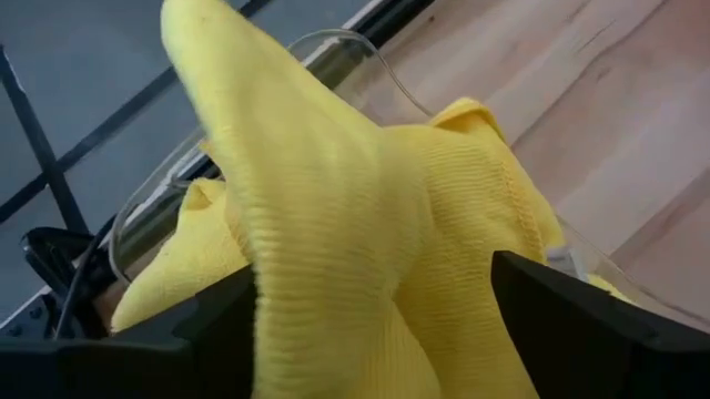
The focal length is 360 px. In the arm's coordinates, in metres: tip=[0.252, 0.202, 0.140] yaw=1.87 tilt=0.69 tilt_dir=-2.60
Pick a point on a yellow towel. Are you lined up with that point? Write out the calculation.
Yellow towel: at (366, 222)
Where the gripper would land, going straight down: (391, 265)
Error right in the picture ≈ -0.005 m
Error up in the picture ≈ 0.009 m
Picture right, in the arm's axes = (cos(yaw), sin(yaw)) = (cos(1.87), sin(1.87)) = (-0.295, 0.956)
Picture up, in the arm's axes = (-sin(yaw), cos(yaw)) = (-0.956, -0.295)
Move = error right × picture right + error up × picture up = -0.005 × (-0.295, 0.956) + 0.009 × (-0.956, -0.295) = (-0.007, -0.007) m
New position = tip + move = (0.252, 0.202) + (-0.007, -0.007) = (0.245, 0.195) m
Length of the move = √((-0.007)² + (-0.007)²) = 0.010 m
Lined up (within 0.02 m)? 0.010 < 0.02, so yes
